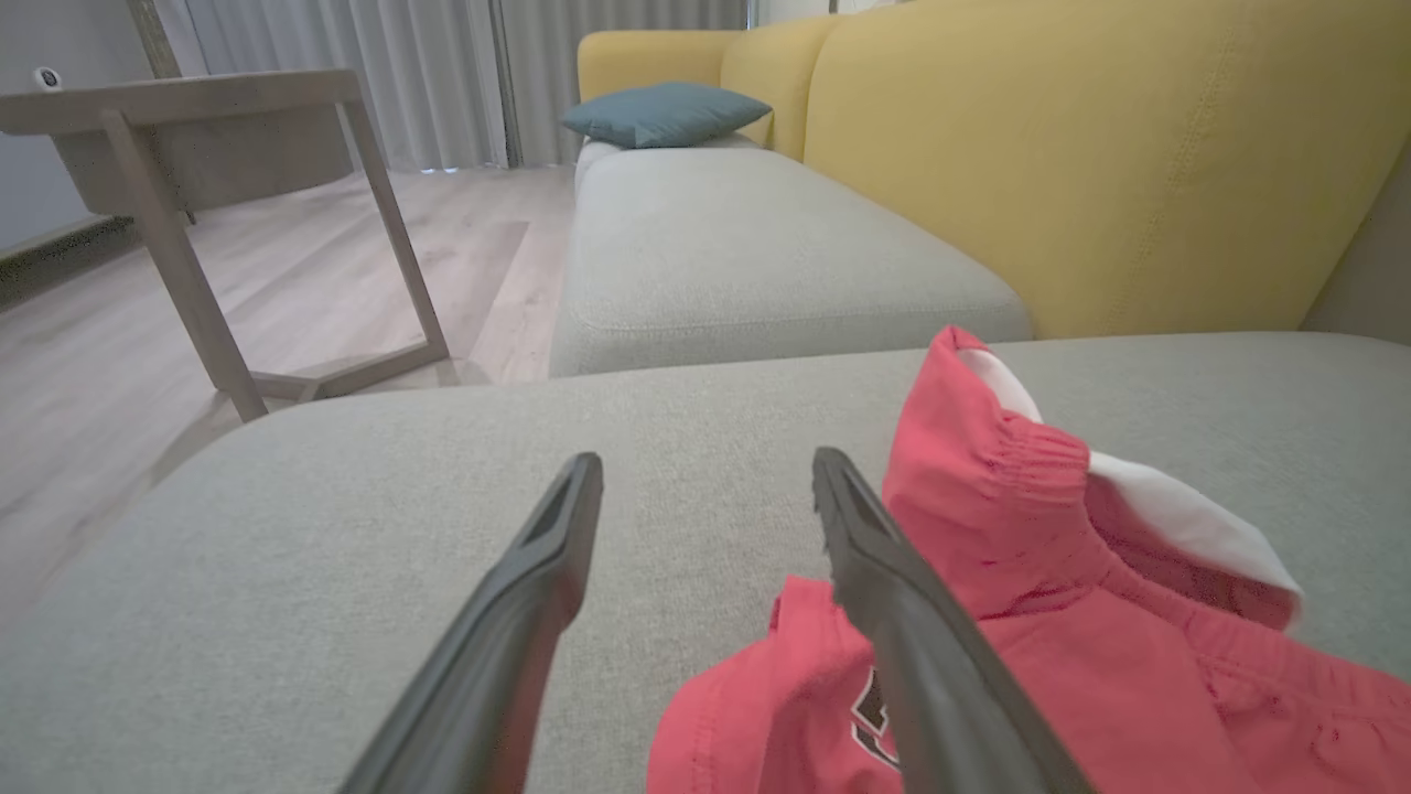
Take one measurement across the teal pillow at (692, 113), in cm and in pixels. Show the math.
Physical size ~ 63.8 cm
Opposite edges: (562, 120), (770, 109)
Apparent size = sqrt((770 - 562)**2 + (120 - 109)**2) = 208 px
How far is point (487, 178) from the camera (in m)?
3.033
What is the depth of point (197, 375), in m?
1.152
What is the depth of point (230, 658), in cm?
20.7
